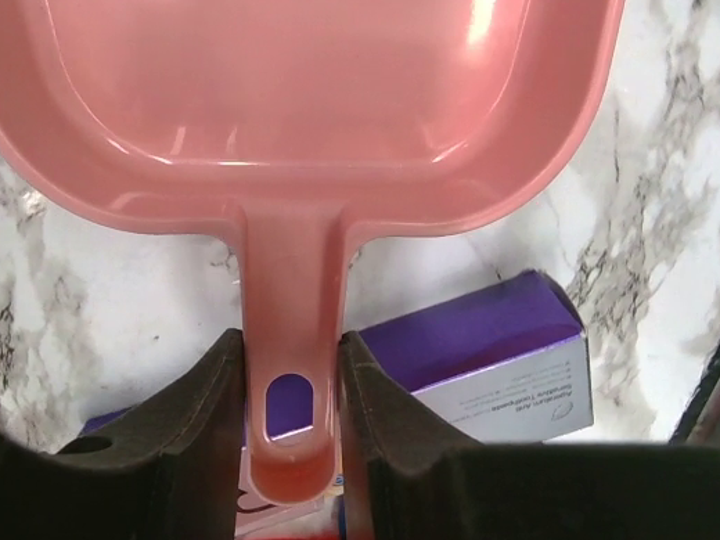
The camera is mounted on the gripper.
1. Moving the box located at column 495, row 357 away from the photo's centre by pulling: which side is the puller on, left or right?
right
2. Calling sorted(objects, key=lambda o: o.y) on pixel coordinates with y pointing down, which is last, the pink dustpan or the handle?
the handle
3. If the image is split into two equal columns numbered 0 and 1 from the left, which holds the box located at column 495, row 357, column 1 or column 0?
column 1
